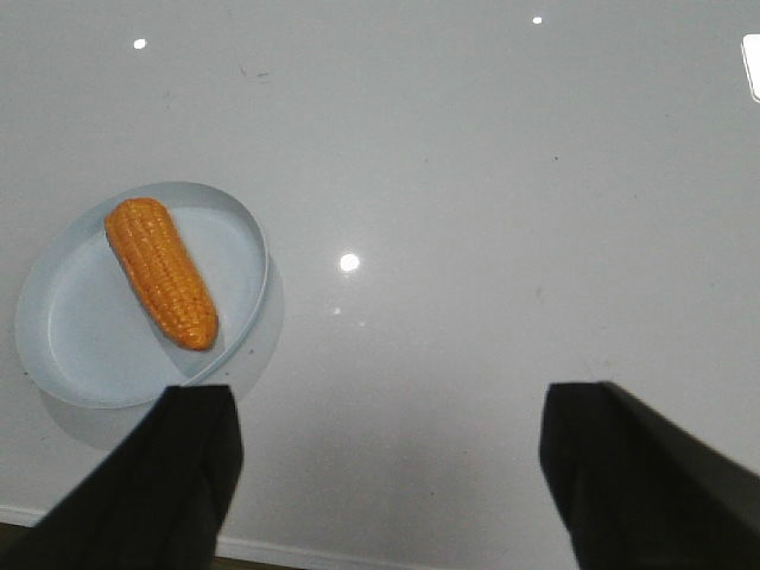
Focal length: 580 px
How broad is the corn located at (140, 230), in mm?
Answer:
41 mm
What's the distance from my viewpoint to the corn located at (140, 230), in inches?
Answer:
16.1 in
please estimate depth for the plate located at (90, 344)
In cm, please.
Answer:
41.8 cm
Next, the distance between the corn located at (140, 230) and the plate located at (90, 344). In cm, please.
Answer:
8.9 cm
